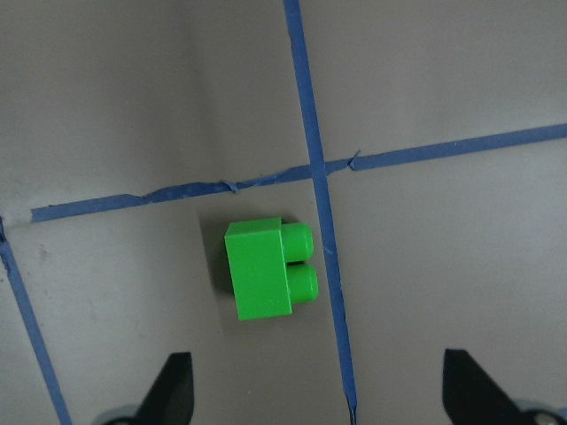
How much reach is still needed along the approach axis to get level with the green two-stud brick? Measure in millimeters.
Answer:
around 115 millimetres
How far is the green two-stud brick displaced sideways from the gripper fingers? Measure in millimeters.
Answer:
27 millimetres to the left
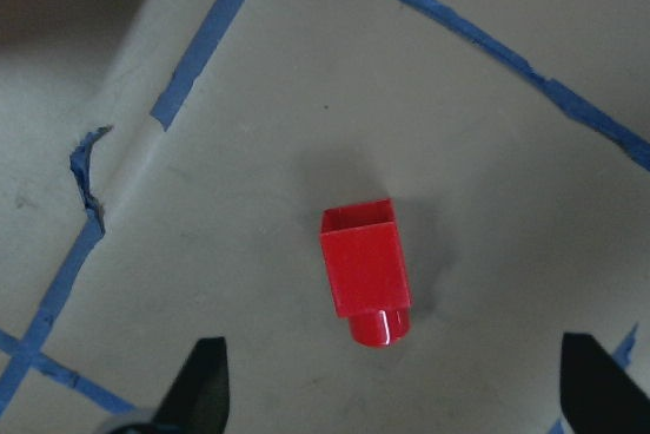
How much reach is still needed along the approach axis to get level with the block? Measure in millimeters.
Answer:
around 58 millimetres
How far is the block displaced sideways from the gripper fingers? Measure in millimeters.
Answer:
6 millimetres to the left
